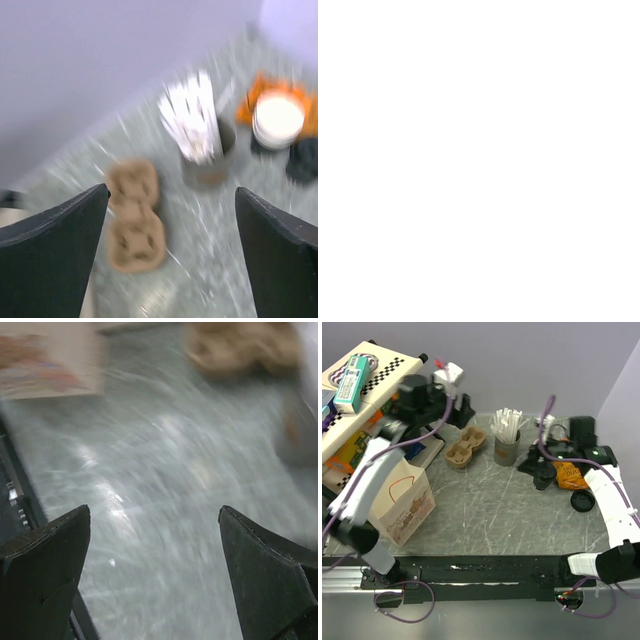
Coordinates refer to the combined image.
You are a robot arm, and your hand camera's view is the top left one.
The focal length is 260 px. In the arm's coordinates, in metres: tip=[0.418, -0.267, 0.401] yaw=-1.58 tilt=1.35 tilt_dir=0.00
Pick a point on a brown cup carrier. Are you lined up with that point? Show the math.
Brown cup carrier: at (135, 223)
Spot straight below the gripper: (184, 262)
Offset right in the picture ≈ -0.093 m
Offset up in the picture ≈ 0.064 m
Picture right, in the arm's axes = (cos(yaw), sin(yaw)) = (cos(-1.58), sin(-1.58)) = (-0.009, -1.000)
Picture up, in the arm's axes = (-sin(yaw), cos(yaw)) = (1.000, -0.009)
Move = offset right · picture right + offset up · picture up = -0.093 · (-0.009, -1.000) + 0.064 · (1.000, -0.009) = (0.065, 0.092) m
Target = tip + move = (0.418, -0.267) + (0.065, 0.092) = (0.483, -0.175) m
Length of the move = √(0.065² + 0.092²) = 0.113 m
Lined up (within 0.02 m)? 0.113 ≥ 0.02, so no
